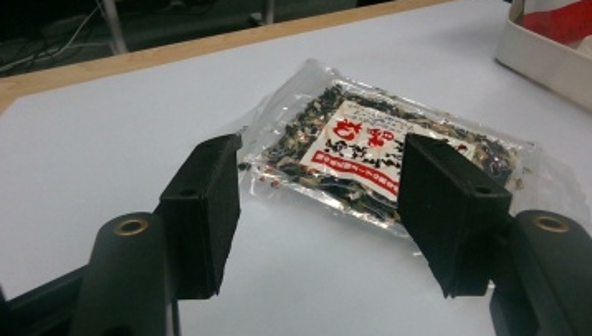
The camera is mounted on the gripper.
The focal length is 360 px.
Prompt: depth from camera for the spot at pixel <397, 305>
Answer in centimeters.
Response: 21.0 cm.

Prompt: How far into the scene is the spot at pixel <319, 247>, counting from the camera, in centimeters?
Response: 23.4 cm.

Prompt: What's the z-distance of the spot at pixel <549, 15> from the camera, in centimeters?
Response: 38.8 cm.

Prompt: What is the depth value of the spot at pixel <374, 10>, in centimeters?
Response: 58.1 cm.

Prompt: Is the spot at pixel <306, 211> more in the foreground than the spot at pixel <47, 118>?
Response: Yes.

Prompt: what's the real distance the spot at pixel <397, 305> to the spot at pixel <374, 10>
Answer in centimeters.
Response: 50.3 cm.

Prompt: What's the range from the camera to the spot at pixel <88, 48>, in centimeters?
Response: 167.7 cm.

